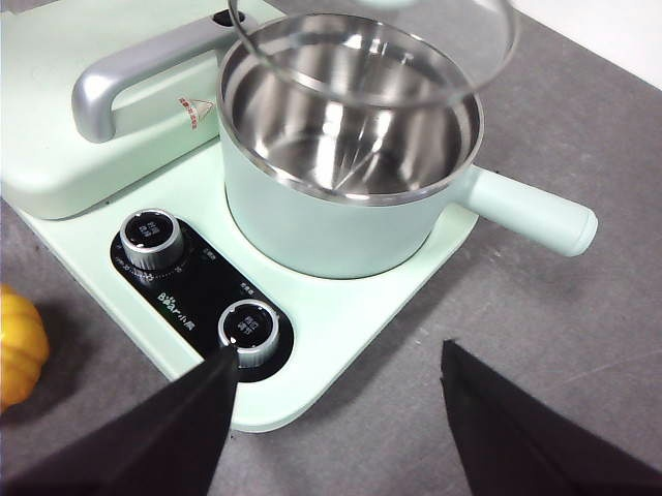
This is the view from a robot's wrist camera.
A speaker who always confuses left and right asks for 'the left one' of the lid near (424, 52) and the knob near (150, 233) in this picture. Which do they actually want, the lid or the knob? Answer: The lid.
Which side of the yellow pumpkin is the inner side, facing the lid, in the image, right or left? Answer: Right.
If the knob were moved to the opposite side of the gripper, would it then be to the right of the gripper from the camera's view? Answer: Yes.
